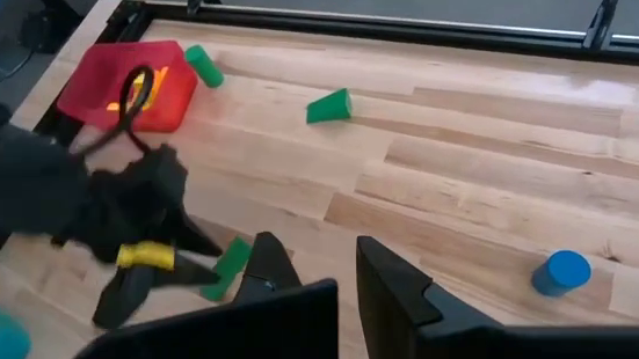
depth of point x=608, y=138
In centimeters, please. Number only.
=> 39.2
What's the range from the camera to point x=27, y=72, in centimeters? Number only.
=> 226.2
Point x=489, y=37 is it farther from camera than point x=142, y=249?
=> Yep
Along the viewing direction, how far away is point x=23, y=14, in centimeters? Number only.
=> 253.9
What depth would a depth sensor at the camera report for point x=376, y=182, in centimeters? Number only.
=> 44.6
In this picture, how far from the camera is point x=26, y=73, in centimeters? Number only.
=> 225.9
